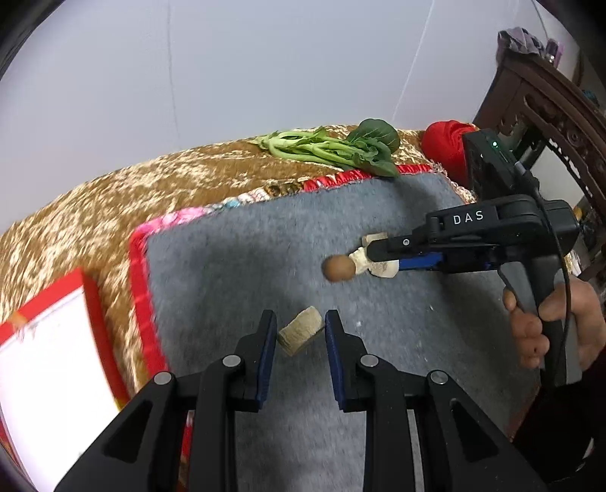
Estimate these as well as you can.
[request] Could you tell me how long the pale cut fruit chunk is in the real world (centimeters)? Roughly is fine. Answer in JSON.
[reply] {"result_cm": 3}
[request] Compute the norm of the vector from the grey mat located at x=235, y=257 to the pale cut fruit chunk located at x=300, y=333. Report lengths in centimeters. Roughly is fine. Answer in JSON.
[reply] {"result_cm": 9}
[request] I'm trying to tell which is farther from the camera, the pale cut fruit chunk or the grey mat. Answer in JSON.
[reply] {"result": "grey mat"}
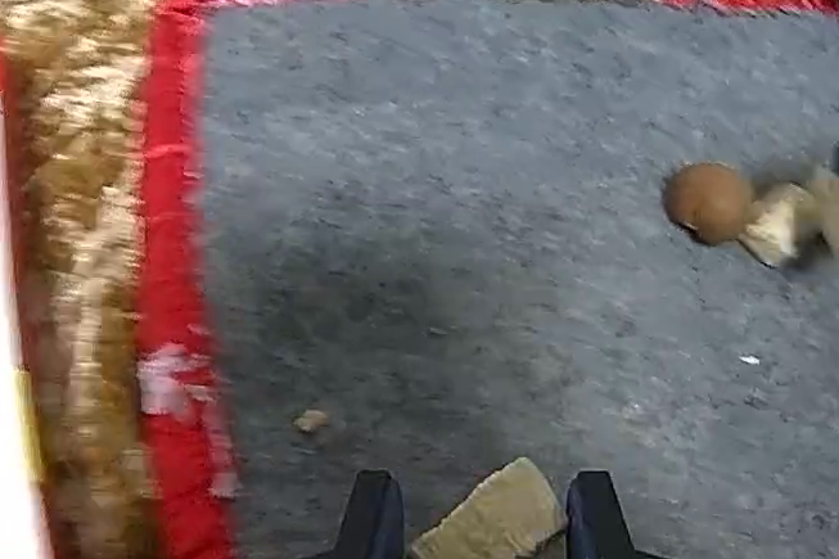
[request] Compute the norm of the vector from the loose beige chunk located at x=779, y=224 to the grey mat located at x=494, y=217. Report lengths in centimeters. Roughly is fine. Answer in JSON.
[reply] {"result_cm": 9}
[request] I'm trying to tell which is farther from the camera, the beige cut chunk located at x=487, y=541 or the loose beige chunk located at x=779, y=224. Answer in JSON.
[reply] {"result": "loose beige chunk"}
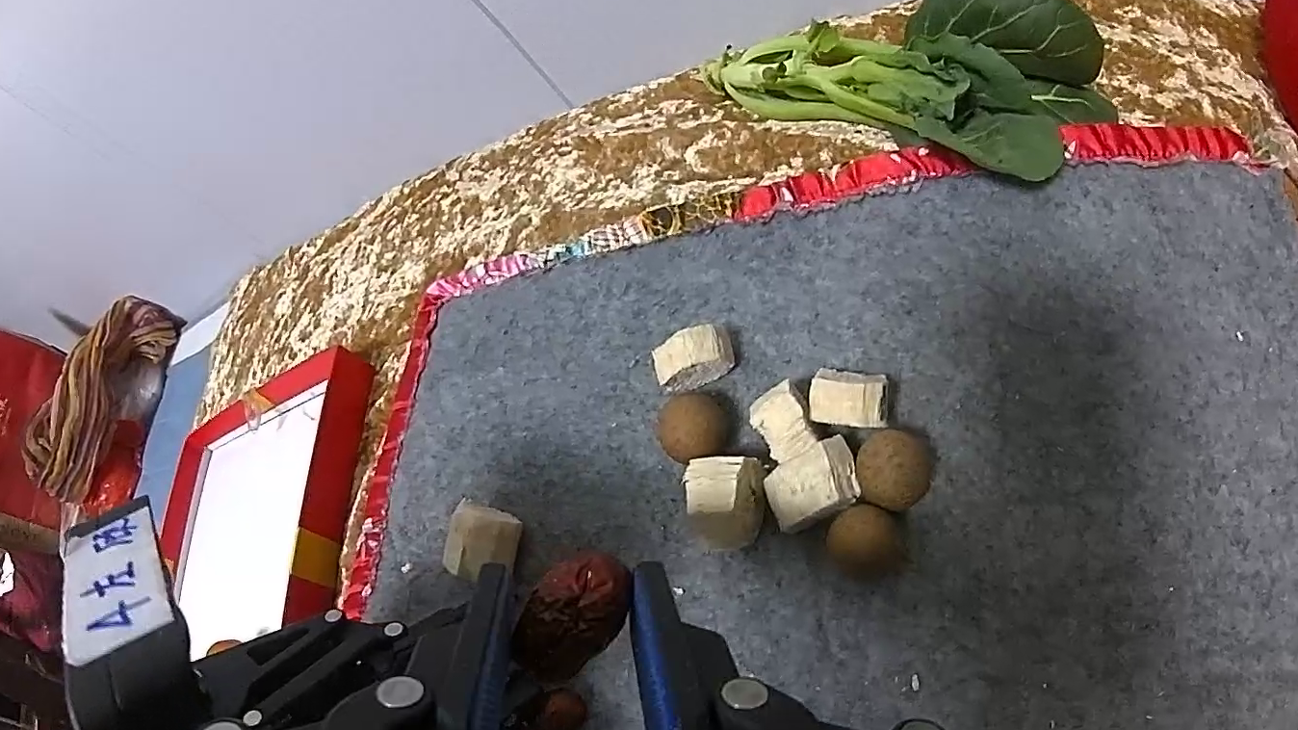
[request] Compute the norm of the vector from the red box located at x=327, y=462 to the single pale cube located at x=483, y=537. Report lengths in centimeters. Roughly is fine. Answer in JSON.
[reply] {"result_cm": 13}
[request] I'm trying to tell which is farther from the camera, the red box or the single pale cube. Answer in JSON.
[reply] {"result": "red box"}
